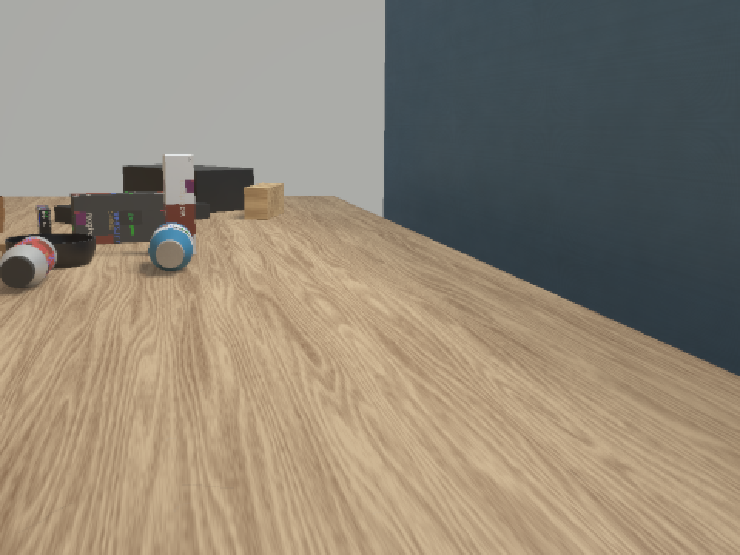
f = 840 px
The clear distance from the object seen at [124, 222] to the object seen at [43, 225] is 0.04 metres.
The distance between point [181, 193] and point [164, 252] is 0.16 metres.
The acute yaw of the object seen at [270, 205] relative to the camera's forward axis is 7 degrees.
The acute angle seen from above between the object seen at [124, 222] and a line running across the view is 27 degrees.
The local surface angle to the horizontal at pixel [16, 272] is 90 degrees.
